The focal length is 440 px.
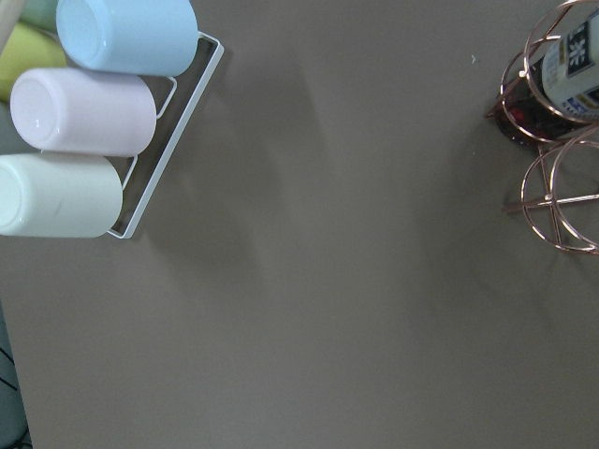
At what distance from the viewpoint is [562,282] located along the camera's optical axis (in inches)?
15.49

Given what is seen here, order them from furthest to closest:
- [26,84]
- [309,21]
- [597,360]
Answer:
1. [309,21]
2. [597,360]
3. [26,84]

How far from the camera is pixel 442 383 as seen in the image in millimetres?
406

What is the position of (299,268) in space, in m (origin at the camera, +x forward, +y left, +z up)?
(0.436, 0.001, -0.042)

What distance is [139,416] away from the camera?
456mm

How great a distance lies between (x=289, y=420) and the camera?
429mm

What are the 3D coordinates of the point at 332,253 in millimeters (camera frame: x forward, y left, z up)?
(431, -32, -26)

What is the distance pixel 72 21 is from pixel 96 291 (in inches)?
10.91

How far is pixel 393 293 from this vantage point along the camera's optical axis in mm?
419

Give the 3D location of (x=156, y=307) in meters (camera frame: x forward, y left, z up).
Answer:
(0.460, 0.151, -0.085)

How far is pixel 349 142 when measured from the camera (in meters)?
0.435

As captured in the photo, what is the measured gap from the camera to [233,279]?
1.467 ft

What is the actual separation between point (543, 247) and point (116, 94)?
0.391m

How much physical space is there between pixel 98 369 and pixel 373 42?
447 millimetres

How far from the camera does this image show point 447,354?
40.7 centimetres

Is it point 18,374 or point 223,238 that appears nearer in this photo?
point 223,238

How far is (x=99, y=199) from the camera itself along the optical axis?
359 millimetres

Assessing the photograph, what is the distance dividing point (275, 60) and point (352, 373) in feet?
1.070

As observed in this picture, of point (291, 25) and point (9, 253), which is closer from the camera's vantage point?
point (291, 25)

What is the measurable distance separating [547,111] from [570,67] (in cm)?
6.6

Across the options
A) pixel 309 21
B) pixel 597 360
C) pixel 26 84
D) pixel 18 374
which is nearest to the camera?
pixel 26 84

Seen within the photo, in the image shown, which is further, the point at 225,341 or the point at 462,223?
the point at 225,341

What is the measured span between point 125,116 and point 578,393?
1.498ft
